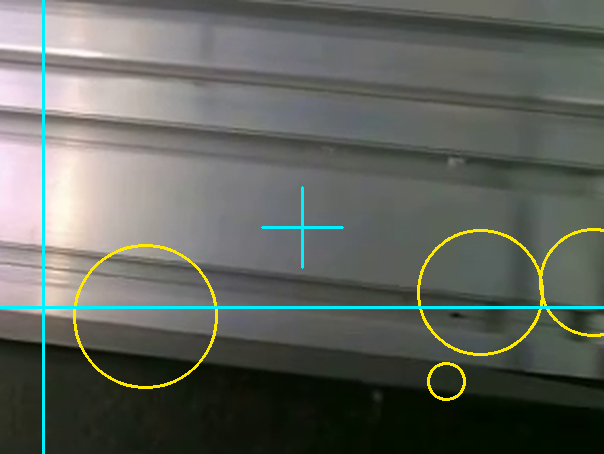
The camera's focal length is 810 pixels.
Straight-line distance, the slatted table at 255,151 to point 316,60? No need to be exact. Approximately 3 cm.
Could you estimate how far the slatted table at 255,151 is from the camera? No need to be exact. Approximately 22 cm.
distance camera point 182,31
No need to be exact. Approximately 23 cm.
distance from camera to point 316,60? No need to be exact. Approximately 22 cm.
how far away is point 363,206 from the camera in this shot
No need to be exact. Approximately 22 cm.
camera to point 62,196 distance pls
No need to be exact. Approximately 23 cm.
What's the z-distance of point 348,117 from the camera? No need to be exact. Approximately 22 cm.
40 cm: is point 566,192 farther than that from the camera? No.
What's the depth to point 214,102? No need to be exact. Approximately 23 cm.
